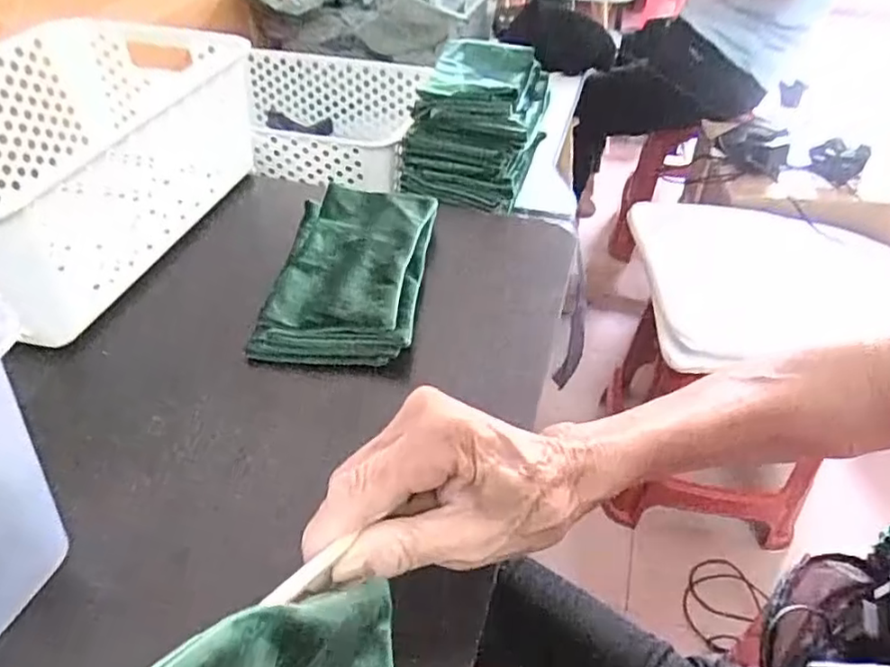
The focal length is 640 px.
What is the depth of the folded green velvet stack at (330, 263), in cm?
47.3
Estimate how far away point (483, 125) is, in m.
0.617
